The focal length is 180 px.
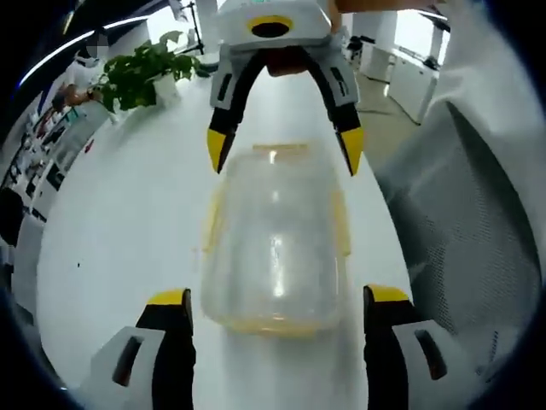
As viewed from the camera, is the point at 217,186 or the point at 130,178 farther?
the point at 130,178

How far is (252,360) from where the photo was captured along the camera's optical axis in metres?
0.14

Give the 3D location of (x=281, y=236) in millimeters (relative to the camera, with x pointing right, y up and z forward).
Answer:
(4, -36, 214)

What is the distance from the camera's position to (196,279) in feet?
0.62

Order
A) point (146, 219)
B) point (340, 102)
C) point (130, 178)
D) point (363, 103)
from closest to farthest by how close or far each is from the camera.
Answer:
point (340, 102), point (146, 219), point (130, 178), point (363, 103)

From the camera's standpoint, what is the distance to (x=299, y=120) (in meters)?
0.34

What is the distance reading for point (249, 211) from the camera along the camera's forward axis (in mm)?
234

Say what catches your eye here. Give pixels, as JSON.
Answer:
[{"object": "white worktop", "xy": [119, 230]}, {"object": "clear plastic food container", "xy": [275, 239]}, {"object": "potted plant", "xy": [137, 72]}]

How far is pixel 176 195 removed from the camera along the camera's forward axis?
0.26 meters

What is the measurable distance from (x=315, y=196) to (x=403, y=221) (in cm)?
14.5

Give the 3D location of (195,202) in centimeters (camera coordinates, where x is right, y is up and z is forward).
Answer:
(-12.0, 0.5, 24.8)

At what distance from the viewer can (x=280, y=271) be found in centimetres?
19.2

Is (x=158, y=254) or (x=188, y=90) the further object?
(x=188, y=90)

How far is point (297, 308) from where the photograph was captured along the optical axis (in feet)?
0.55

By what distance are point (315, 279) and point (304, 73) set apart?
2.143 ft

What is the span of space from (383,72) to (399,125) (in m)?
1.71

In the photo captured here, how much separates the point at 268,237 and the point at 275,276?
4.8 cm

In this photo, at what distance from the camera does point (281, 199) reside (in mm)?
242
